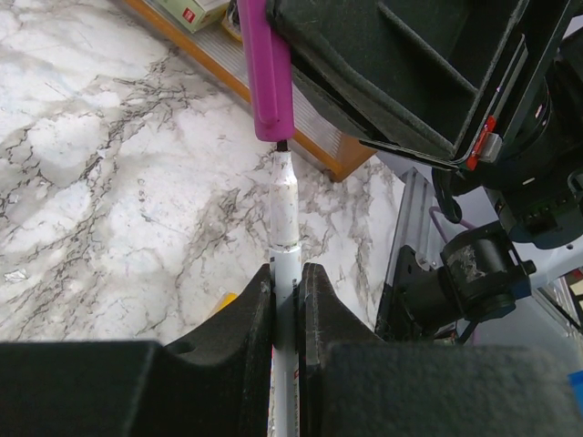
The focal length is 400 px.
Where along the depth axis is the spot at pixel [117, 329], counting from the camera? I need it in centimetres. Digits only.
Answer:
26.4
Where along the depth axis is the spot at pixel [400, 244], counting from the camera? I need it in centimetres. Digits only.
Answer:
55.0
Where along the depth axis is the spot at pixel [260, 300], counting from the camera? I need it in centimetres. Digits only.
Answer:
10.3
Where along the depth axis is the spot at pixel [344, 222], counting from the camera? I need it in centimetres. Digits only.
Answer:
49.4
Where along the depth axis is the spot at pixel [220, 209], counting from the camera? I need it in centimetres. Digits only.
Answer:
37.7
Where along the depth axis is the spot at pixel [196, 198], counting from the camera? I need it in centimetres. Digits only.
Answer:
36.6
